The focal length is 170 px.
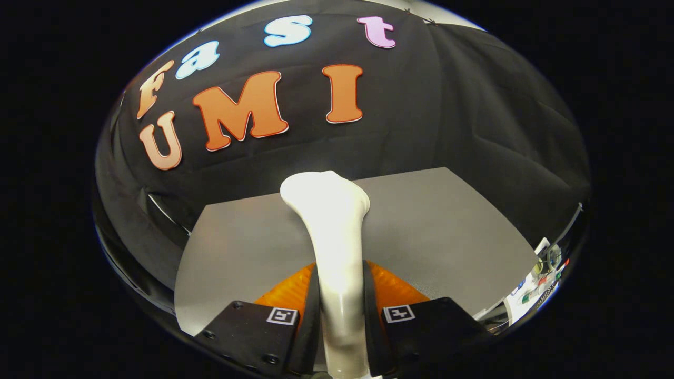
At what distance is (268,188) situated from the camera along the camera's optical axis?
2.687 feet

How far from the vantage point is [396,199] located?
0.265m

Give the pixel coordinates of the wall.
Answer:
[474,105]

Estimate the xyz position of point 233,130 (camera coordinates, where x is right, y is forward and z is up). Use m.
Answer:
(-0.457, 0.576, 0.322)

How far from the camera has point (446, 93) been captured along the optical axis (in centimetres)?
66.2

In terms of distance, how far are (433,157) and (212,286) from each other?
1.226 m

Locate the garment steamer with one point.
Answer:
(331, 231)

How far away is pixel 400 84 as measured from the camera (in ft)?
2.160

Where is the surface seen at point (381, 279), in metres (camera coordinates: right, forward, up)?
(0.029, 0.109, -0.069)

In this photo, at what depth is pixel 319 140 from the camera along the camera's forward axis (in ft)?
2.488

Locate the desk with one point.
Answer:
(437,226)

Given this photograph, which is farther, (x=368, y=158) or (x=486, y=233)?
(x=368, y=158)

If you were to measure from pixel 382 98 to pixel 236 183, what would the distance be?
856 millimetres

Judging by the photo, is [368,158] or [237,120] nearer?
[237,120]

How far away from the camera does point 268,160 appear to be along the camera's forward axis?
0.729m

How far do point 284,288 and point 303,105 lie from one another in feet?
2.452

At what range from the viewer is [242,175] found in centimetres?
71.8

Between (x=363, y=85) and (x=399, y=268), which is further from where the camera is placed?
(x=363, y=85)

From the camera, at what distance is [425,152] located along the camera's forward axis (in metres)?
0.961

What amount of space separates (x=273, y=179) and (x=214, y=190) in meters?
0.327
